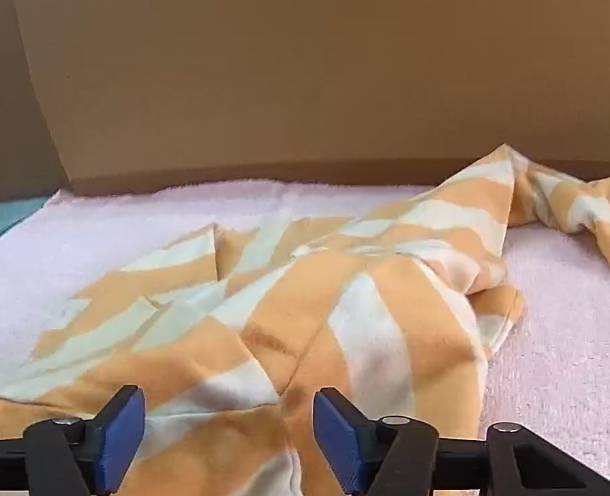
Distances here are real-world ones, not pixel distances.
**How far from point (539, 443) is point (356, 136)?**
Best guess: 15 inches.

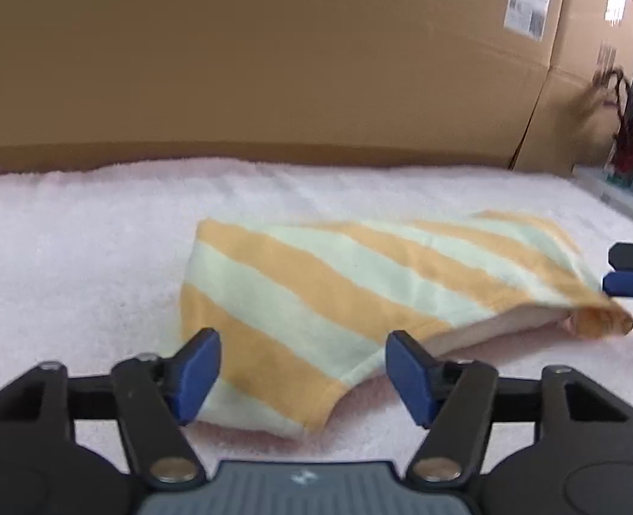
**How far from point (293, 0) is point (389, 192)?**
Best guess: 8 inches.

